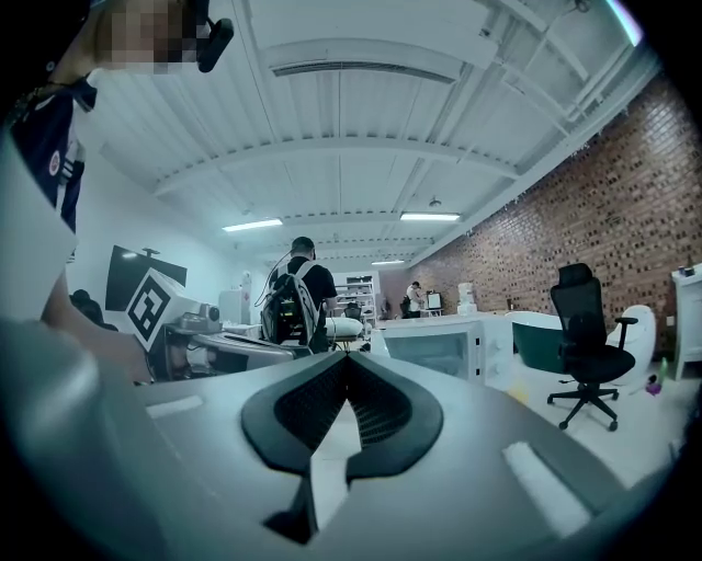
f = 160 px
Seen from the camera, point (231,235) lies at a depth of 365.6 cm.
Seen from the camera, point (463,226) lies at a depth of 337.2 cm.
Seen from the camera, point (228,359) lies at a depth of 13.8 cm.
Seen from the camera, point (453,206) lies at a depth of 309.4 cm.
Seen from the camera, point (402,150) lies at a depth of 165.2 cm.
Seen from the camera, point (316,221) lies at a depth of 338.5 cm.
